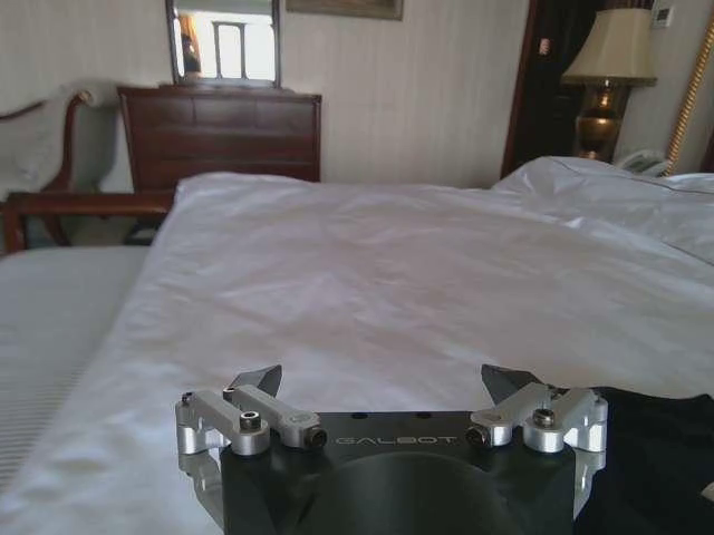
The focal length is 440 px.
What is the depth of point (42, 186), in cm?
229.6
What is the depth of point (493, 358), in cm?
50.1
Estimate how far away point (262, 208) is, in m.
1.043
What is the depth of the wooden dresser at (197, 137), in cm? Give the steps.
True span ≈ 110.8 cm
Opposite edges: (127, 139), (319, 134)
Span in the image = √((319 − 127)² + (139 − 134)²) = 192 px
Distance = focal length × true span / span in the image = 440 × 110.8 / 192 = 253.9 cm
